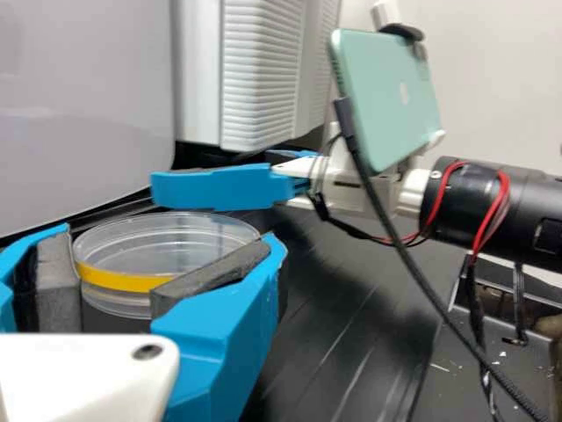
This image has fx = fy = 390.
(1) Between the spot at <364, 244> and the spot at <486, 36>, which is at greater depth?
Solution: the spot at <486, 36>
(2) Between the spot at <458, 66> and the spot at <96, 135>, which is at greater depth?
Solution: the spot at <458, 66>
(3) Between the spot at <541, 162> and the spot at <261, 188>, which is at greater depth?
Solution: the spot at <541, 162>
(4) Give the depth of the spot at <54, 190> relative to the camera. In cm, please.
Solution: 30.1cm
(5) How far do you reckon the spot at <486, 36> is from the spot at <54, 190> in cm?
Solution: 58.9cm
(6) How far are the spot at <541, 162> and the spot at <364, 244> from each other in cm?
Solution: 42.6cm
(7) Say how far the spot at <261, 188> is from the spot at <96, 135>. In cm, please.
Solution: 15.3cm
